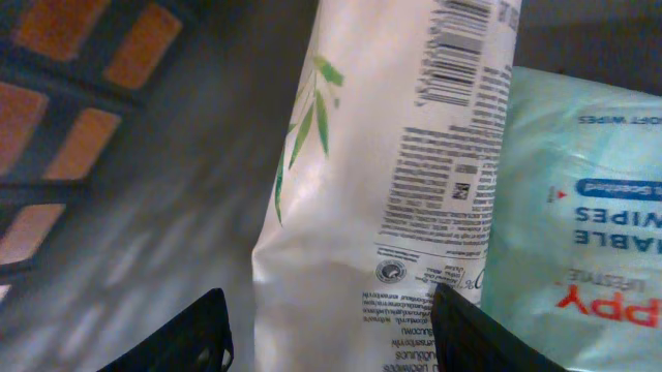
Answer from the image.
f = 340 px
Q: Is the target, the white packet at (403, 195), left or right of where the fingers are?
Options: right | left
A: right
Q: Figure out if the end effector must move up or down in its own image frame to point at the white packet at (403, 195).
Options: up | down
A: up
